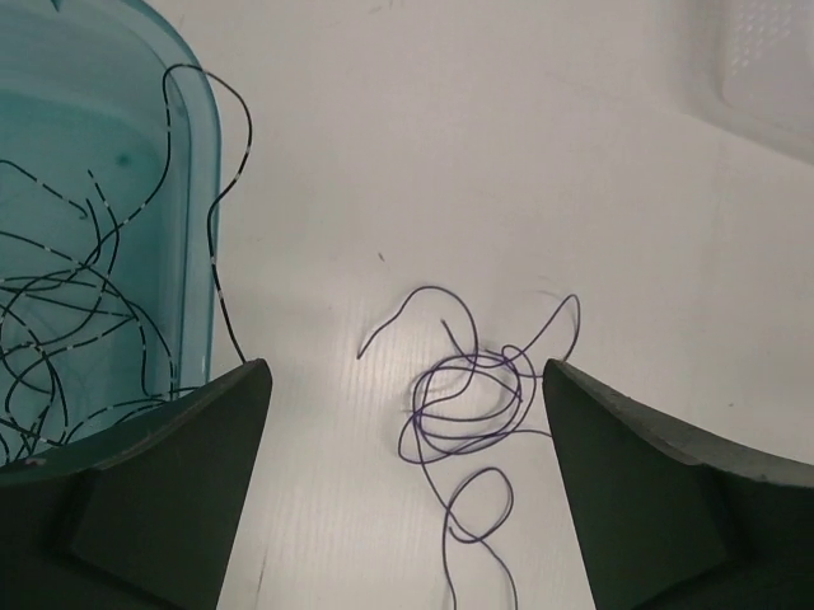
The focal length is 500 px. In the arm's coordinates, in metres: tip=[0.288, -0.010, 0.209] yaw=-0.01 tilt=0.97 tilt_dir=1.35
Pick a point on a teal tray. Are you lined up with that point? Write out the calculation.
Teal tray: pixel (197, 191)
Where the gripper would land if lowered straight down: (321, 354)
Error right in the picture ≈ -0.073 m
Error up in the picture ≈ 0.084 m
Picture right, in the arm's axes = (cos(yaw), sin(yaw)) = (cos(-0.01), sin(-0.01)) = (1.000, -0.010)
Picture up, in the arm's axes = (-sin(yaw), cos(yaw)) = (0.010, 1.000)
Move = error right × picture right + error up × picture up = -0.073 × (1.000, -0.010) + 0.084 × (0.010, 1.000) = (-0.072, 0.085) m
New position = tip + move = (0.288, -0.010) + (-0.072, 0.085) = (0.216, 0.075) m
Distance to move = √((-0.072)² + 0.085²) = 0.111 m
Lined up (within 0.02 m)? 0.111 ≥ 0.02, so no
